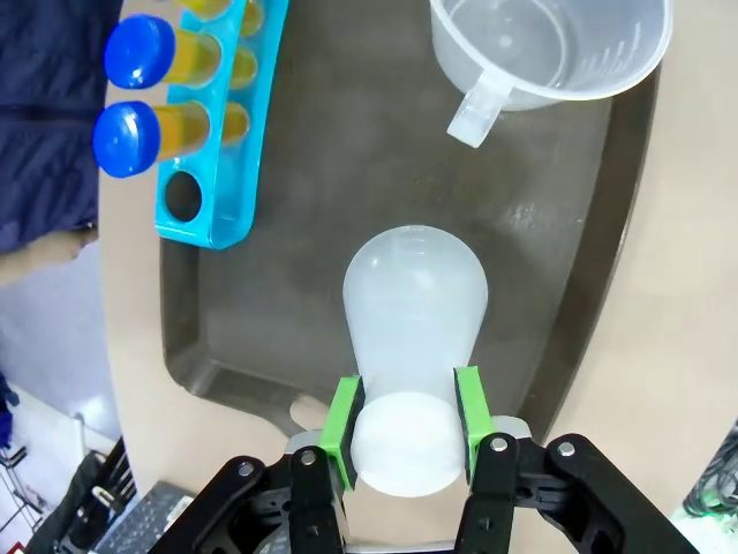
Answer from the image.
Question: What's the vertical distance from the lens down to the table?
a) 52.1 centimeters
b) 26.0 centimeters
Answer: b

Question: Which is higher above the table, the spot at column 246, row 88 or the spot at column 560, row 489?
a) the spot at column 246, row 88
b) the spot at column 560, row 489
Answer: b

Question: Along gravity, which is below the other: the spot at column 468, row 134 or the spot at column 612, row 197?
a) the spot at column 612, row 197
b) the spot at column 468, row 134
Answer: a

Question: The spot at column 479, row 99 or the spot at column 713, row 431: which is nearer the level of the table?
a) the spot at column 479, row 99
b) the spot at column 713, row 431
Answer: b

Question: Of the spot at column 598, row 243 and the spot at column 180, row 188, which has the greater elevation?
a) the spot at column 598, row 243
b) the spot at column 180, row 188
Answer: b

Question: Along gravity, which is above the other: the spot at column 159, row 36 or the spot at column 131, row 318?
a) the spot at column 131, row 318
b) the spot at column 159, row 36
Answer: b

